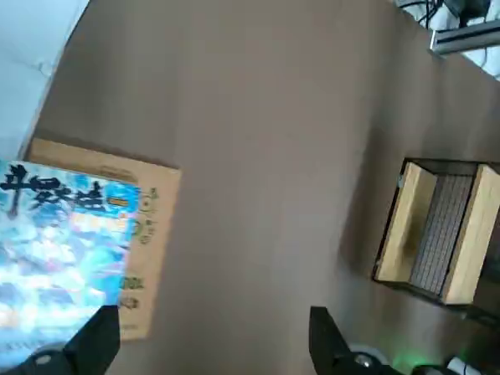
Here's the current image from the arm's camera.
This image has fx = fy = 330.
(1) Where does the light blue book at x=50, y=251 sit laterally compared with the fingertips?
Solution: 18.7cm to the left
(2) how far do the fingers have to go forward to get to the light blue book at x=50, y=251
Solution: Around 17.8cm
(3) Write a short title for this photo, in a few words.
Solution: Gripper above a brown tabletop
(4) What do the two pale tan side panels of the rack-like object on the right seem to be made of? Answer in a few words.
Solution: Light-coloured wood
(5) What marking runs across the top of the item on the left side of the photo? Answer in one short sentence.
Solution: Large, dark, brush-style East Asian characters run across its top.
